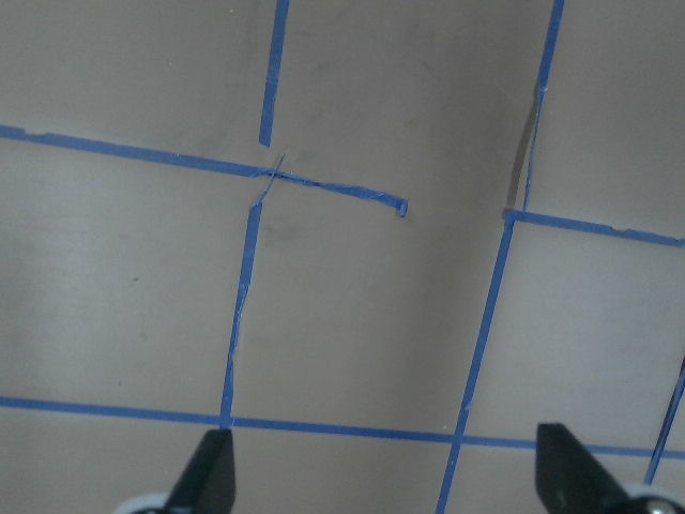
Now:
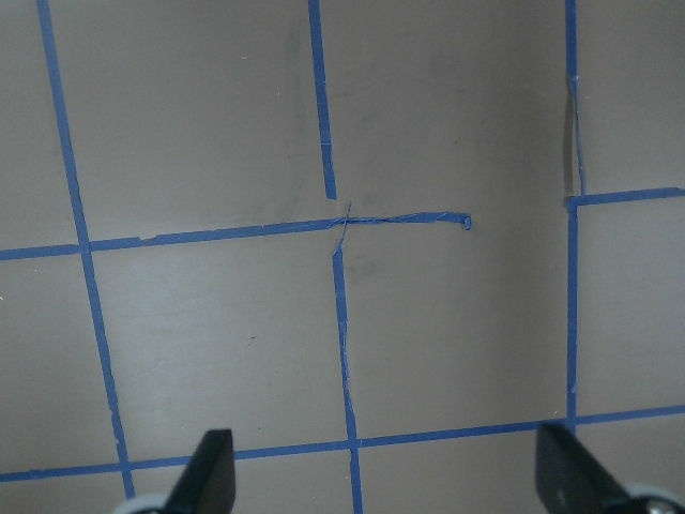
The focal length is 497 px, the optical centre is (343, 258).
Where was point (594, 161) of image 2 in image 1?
[541, 179]
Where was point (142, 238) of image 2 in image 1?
[28, 131]
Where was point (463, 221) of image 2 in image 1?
[399, 206]
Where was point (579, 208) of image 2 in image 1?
[516, 223]
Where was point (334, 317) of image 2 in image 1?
[236, 277]
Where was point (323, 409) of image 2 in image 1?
[200, 377]
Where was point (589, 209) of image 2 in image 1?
[525, 226]
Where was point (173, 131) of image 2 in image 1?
[97, 14]
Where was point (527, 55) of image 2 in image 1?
[504, 50]
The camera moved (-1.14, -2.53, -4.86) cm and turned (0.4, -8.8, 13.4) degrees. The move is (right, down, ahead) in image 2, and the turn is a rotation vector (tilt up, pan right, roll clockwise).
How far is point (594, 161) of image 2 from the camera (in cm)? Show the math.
Same point in image 1: (541, 179)
Lens distortion: small
Without the rotation = (541, 179) rotated by (-0.4, 8.8, -13.4) degrees = (609, 121)
Parallax in y = 121 - 161 = -40 px
Pixels from centre = 121 - 258 = -137 px
Depth = (focal length × move down - pixels from centre × move ahead) / parallax = (497 × (-2.53) - (-137) × (-4.86)) / (-40) = (-1257.41 - 665.82) / (-40) = -1923.23 / (-40) = 48.1 cm
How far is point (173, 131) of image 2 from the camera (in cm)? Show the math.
Same point in image 1: (97, 14)
Lens distortion: small
Without the rotation = (97, 14) rotated by (-0.4, 8.8, -13.4) degrees = (141, 85)
Parallax in y = 85 - 131 = -46 px
Pixels from centre = 85 - 258 = -173 px
Depth = (focal length × move down - pixels from centre × move ahead) / parallax = (497 × (-2.53) - (-173) × (-4.86)) / (-46) = (-1257.41 - 840.78) / (-46) = -2098.19 / (-46) = 45.6 cm
